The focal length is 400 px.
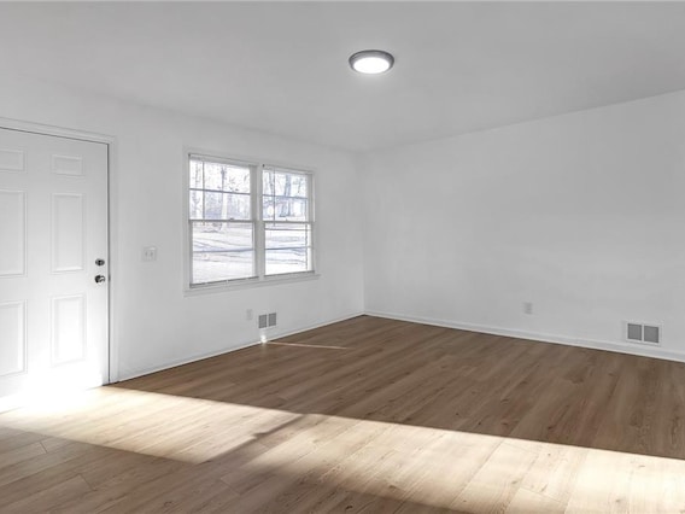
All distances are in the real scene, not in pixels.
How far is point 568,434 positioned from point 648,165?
298 cm

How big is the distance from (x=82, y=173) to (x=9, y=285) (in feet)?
3.44

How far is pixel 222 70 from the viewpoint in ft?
10.3

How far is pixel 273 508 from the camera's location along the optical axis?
1.92 metres

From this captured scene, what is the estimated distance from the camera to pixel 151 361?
3940 mm

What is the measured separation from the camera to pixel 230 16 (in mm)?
2391

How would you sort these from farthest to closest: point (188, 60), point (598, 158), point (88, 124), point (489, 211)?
point (489, 211), point (598, 158), point (88, 124), point (188, 60)

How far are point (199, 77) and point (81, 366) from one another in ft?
8.62

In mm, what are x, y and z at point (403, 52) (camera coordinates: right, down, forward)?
(436, -1451, 2839)

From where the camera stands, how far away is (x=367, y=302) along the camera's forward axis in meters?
6.40

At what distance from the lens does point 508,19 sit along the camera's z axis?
242cm

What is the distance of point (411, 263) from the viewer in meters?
5.83

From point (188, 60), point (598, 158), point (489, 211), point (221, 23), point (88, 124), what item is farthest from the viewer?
point (489, 211)

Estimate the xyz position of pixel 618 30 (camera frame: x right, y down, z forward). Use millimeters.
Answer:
(1795, -1470, 2552)

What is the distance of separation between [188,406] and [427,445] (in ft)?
6.00

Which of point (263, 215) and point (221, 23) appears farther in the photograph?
point (263, 215)

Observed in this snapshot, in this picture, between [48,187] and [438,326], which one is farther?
[438,326]

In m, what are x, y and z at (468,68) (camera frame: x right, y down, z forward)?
(0.99, -1.48, 3.11)

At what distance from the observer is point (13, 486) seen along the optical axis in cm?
216

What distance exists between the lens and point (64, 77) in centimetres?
324

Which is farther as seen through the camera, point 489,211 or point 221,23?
point 489,211

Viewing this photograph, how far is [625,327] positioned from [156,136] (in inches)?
203

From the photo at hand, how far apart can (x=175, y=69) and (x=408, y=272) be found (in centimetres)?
393
